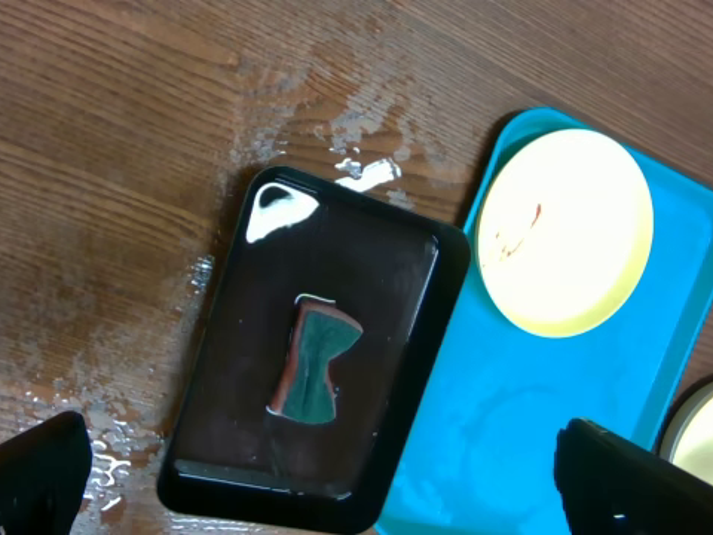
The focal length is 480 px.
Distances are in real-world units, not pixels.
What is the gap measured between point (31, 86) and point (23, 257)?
118mm

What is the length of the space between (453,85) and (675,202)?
10.66 inches

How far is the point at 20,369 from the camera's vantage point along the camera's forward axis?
33.5cm

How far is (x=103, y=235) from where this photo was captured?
340 mm

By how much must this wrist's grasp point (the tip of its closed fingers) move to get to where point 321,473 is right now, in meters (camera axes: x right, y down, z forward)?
(-0.024, 0.147, 0.328)

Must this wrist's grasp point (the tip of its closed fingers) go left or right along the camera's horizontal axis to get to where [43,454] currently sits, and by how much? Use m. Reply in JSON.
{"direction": "left", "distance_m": 0.045}

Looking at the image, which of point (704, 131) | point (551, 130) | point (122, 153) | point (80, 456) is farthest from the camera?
point (704, 131)

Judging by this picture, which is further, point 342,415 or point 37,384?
point 342,415

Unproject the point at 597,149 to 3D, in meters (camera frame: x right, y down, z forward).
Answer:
(0.217, -0.107, 0.449)

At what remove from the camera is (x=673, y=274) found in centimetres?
51.8

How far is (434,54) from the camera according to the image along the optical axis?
401 millimetres

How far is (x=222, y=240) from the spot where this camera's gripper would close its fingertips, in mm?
296

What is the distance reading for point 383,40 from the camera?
0.39m

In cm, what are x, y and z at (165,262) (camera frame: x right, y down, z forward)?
(-14.5, -0.4, 35.8)

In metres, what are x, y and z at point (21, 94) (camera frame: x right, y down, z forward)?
(-0.228, -0.118, 0.311)

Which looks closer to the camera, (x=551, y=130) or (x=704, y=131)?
(x=551, y=130)

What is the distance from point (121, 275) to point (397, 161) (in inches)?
9.31

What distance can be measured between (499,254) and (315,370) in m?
0.20

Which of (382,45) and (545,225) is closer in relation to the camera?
(382,45)

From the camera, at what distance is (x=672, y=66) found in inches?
18.89

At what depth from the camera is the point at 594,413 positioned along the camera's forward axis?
51.5cm

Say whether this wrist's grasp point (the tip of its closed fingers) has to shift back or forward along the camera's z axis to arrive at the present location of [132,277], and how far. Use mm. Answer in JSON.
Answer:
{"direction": "forward", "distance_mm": 257}

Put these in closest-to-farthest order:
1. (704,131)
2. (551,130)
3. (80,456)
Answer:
(80,456) → (551,130) → (704,131)

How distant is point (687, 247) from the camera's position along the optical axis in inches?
20.38

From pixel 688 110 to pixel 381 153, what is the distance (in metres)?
0.33

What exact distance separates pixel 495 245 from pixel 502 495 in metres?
0.26

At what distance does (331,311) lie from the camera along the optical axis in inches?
15.88
